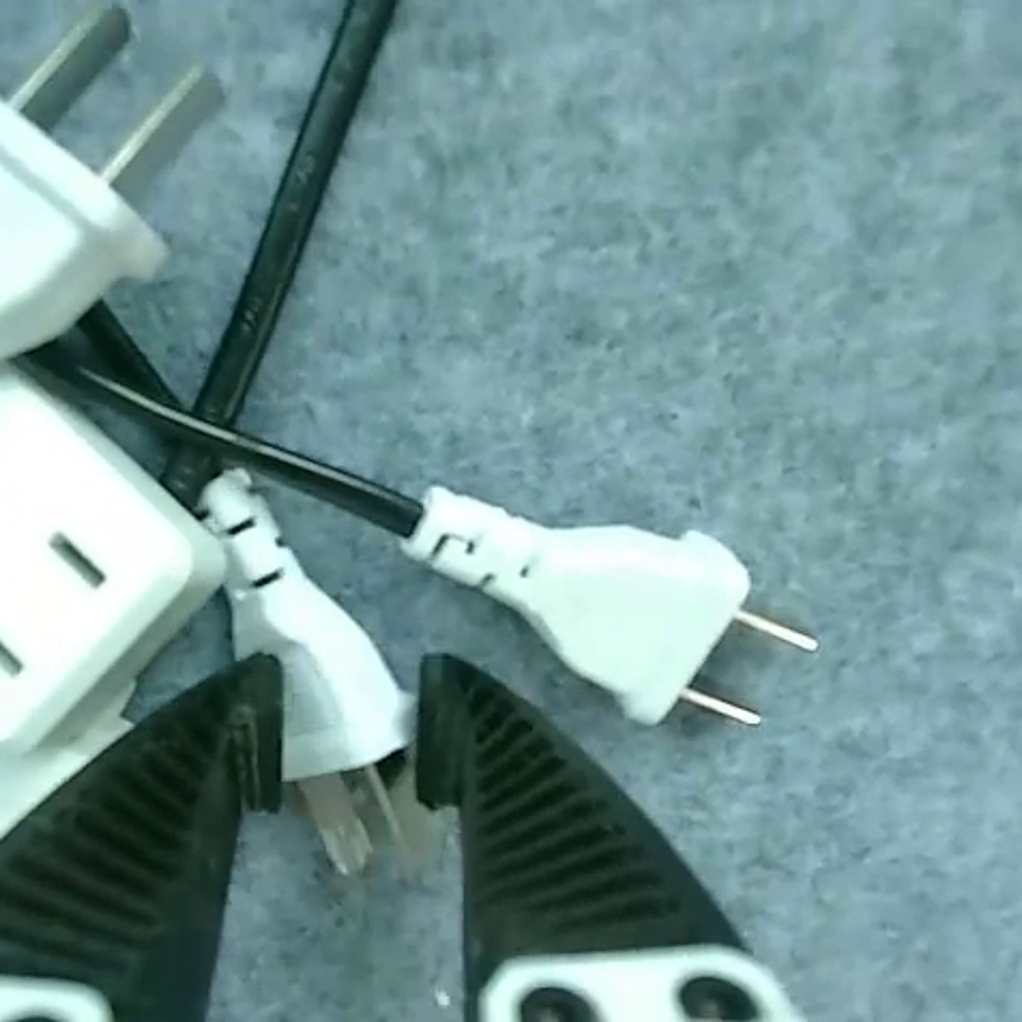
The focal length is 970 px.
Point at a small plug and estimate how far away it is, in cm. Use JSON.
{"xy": [351, 716], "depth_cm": 13.7}
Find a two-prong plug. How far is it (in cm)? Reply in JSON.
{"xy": [632, 604], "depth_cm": 13.0}
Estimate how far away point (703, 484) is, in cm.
14.3
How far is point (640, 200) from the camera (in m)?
0.137
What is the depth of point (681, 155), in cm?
13.6
